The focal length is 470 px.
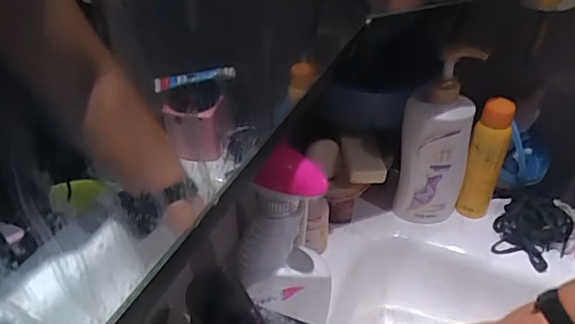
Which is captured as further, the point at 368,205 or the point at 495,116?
the point at 368,205

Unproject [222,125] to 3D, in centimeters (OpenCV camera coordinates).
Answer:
(-10.6, -5.9, 77.1)

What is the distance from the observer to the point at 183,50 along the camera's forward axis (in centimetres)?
90.8

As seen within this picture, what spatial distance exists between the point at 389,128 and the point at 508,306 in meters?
0.28

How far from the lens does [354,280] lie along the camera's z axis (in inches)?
25.06

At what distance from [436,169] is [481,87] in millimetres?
126

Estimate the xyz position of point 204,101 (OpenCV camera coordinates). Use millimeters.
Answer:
(-133, -97, 760)

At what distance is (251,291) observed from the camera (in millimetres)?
421

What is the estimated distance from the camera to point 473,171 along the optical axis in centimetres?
61.8

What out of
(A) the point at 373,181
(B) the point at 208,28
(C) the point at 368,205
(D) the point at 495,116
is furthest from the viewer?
(B) the point at 208,28

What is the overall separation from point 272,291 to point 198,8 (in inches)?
21.51

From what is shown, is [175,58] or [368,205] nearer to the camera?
[368,205]

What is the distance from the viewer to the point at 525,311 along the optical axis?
49.2 cm

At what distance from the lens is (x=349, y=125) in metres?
0.66

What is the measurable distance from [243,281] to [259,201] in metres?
0.08

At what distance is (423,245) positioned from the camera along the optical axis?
0.65 m

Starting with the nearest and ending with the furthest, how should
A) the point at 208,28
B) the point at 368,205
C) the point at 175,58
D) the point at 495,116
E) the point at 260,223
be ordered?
the point at 260,223 < the point at 495,116 < the point at 368,205 < the point at 208,28 < the point at 175,58

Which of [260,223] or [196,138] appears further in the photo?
[196,138]

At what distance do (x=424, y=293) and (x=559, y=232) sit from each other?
19.0 cm

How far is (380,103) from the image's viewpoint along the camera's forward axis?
0.63 metres

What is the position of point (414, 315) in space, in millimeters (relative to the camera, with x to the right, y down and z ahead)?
(174, 211, 649)

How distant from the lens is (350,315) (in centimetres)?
65.0

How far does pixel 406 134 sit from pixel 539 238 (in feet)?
0.73
